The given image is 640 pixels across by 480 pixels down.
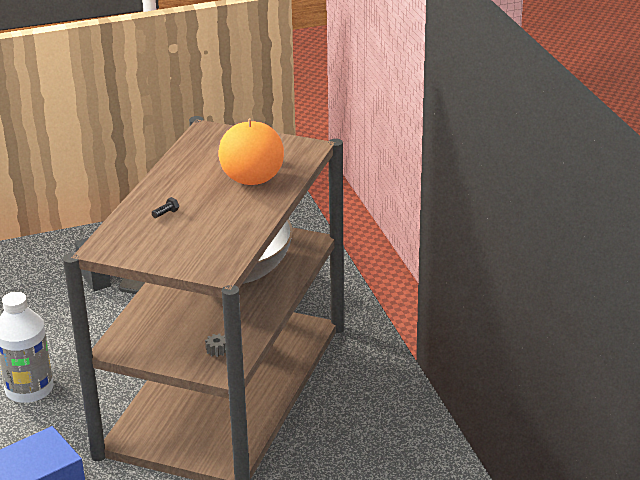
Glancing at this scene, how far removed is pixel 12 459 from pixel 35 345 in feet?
0.57

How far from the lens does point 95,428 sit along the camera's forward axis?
5.601 feet

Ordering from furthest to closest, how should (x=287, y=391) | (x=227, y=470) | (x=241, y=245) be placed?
(x=287, y=391) → (x=227, y=470) → (x=241, y=245)

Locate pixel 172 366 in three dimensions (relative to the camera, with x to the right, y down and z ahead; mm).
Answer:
(-174, 149, 1641)

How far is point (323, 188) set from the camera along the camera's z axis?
3.49 m

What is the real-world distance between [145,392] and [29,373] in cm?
15.2

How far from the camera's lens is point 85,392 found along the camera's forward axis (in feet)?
5.50

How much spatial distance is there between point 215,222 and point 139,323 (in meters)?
0.18

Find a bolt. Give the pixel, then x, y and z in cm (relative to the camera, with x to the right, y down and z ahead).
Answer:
(166, 207), at (-18.1, -3.8, 164.5)

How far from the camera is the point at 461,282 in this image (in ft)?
7.49

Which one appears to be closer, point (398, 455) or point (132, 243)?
point (132, 243)

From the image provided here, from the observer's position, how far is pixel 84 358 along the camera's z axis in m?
1.65

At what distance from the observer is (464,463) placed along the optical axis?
1722 millimetres

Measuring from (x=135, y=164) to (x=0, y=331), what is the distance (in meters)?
0.54

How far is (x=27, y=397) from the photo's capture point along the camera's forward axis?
1830mm

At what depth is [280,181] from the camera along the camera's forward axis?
171.1cm

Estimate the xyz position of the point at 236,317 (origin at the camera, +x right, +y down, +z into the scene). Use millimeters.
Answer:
(-92, 85, 1533)

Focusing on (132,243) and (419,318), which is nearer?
(132,243)
